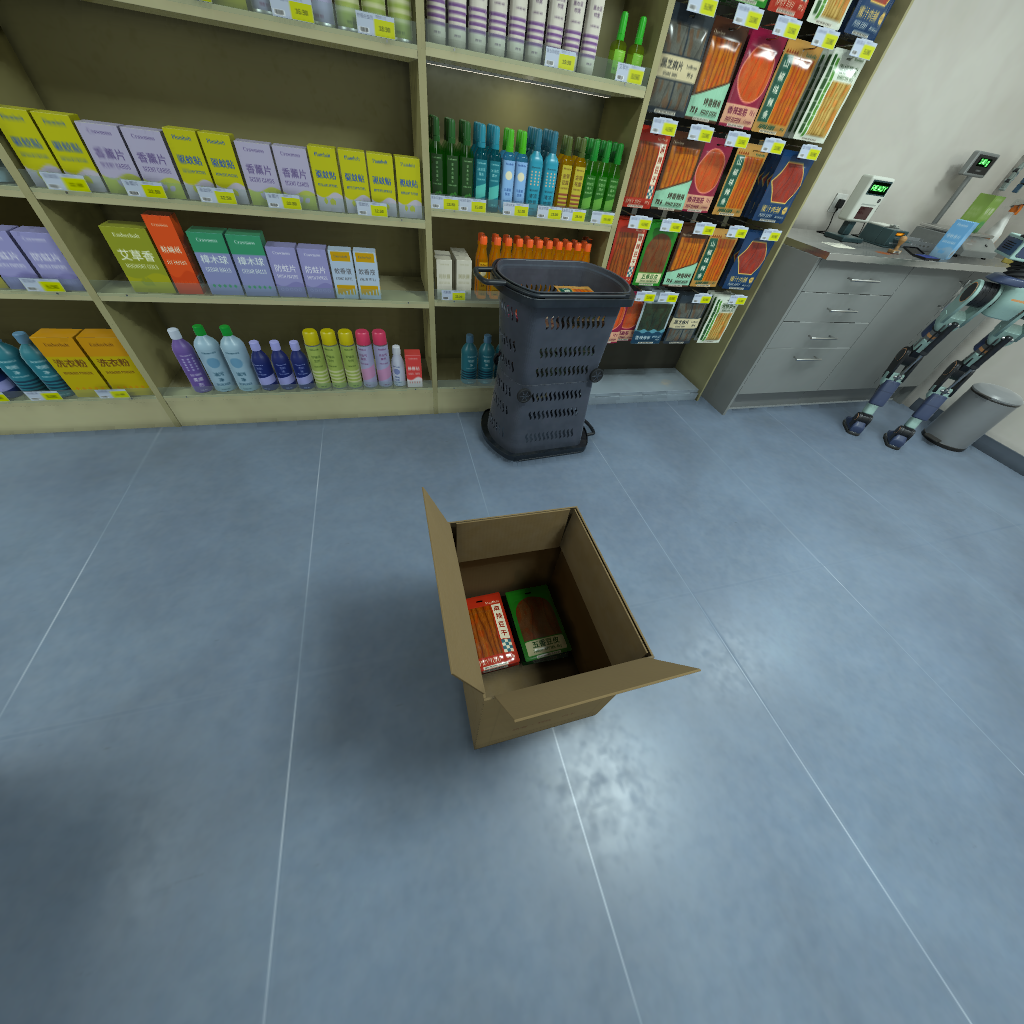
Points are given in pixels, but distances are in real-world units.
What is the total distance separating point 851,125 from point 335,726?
11.343 feet

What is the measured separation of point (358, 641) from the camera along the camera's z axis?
1.182 meters

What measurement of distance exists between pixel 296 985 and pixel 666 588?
1406 millimetres

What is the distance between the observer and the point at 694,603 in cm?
142.5

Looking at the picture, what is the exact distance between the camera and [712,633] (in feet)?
4.420

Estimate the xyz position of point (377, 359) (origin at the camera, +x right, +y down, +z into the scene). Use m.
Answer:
(-0.648, -0.735, 1.791)

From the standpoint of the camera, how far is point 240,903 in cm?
78.7

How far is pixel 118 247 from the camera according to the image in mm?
1282

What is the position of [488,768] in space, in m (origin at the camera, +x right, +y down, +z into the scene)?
(-0.063, 0.688, 0.997)

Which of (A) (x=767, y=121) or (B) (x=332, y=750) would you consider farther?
(A) (x=767, y=121)

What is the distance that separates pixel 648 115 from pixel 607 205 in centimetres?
49.1

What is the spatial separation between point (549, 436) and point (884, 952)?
6.034 ft

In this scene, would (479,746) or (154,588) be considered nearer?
(479,746)

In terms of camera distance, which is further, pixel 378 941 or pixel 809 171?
pixel 809 171

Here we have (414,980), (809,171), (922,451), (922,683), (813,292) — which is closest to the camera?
(414,980)

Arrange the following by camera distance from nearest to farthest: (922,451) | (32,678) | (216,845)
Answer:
(216,845) → (32,678) → (922,451)

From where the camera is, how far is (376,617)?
4.076ft

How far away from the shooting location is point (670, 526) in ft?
5.541

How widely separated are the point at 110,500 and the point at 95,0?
1482 millimetres

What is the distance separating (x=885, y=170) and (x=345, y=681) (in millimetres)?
3656

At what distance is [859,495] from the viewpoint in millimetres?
2014

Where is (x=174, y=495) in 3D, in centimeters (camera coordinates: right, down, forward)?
(-134.8, -6.6, 148.5)

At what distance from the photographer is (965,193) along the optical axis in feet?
7.537
